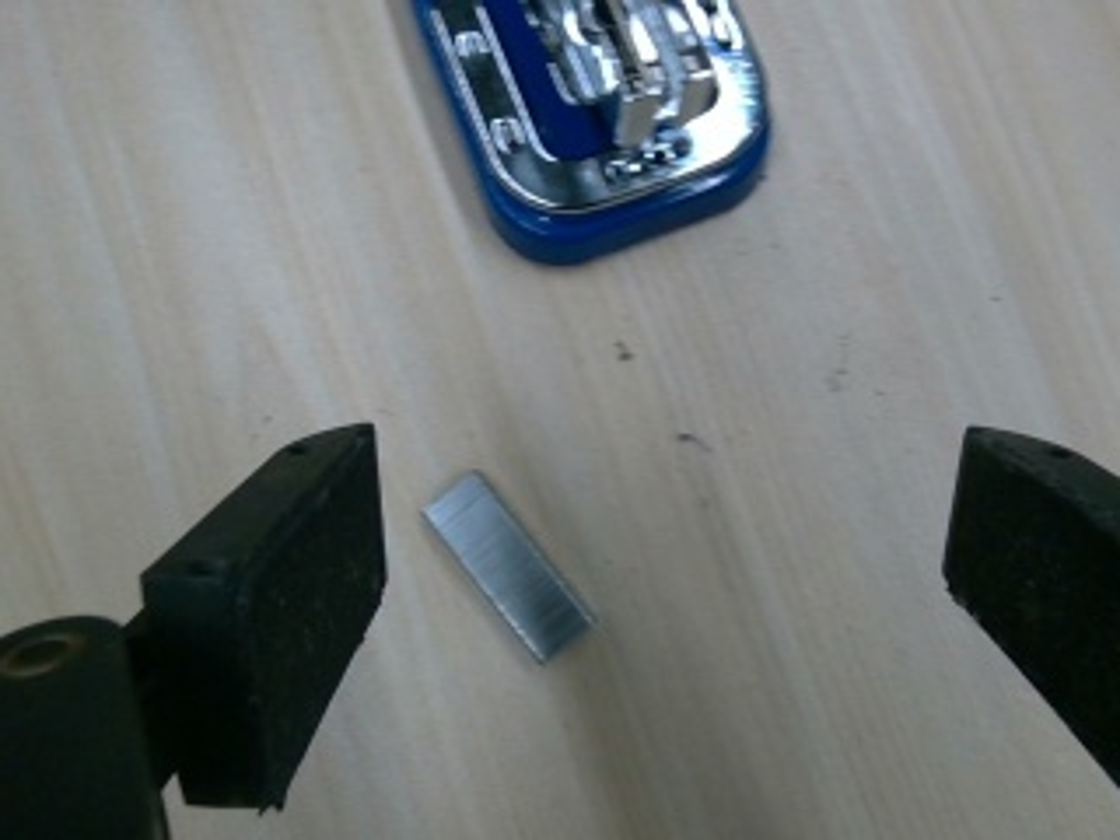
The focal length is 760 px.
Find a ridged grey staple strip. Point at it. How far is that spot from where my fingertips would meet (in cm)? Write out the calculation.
Where the fingertips would meet: at (657, 463), depth ≈ 11.2 cm
Ridged grey staple strip: at (470, 519), depth ≈ 13.8 cm
Forward = object depth - fingertip depth = 13.8 - 11.2 = 2.6 cm
Right of the fingertips ≈ -3.2 cm
Down from the fingertips ≈ 1.2 cm
Distance = √(forward² + right² + down²) = √(2.6² + (-3.2)² + 1.2²) = 4.3 cm
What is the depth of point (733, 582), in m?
0.14
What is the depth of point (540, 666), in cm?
14.3
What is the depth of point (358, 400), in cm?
14.7
